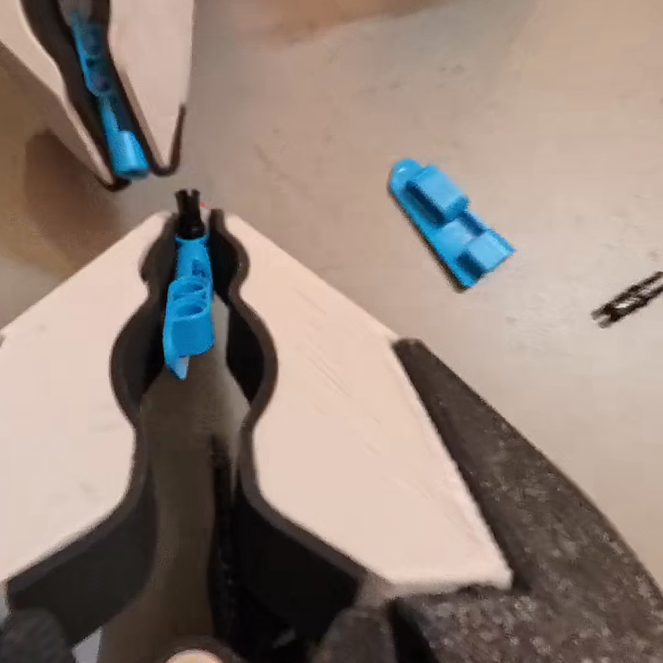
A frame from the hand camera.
[INFO] measured depth of the short black pin at (189,213) (centimetres): 12.8
[INFO] range to the surface at (47,502) (centimetres): 6.8
[INFO] est. distance the surface at (540,122) to the short black pin at (189,213) (centimetres): 10.8
[INFO] the grey table at (511,58) z-depth (centimetres): 19.2
[INFO] less depth (the surface at (540,122) vs the surface at (20,298)): surface at (20,298)
[INFO] farther of the surface at (465,123) and the surface at (312,634): surface at (465,123)
